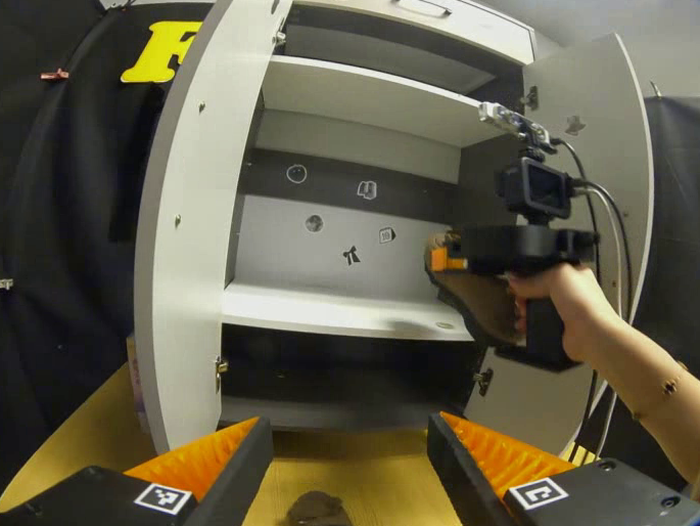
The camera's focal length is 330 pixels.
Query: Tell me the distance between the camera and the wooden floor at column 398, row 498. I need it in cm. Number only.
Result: 41.6
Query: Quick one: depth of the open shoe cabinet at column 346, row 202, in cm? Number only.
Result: 72.4
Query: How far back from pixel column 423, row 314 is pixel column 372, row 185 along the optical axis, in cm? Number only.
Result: 11.8
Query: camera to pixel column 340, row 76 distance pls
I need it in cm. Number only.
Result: 45.0
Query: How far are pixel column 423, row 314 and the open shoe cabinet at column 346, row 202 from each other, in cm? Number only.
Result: 32.7
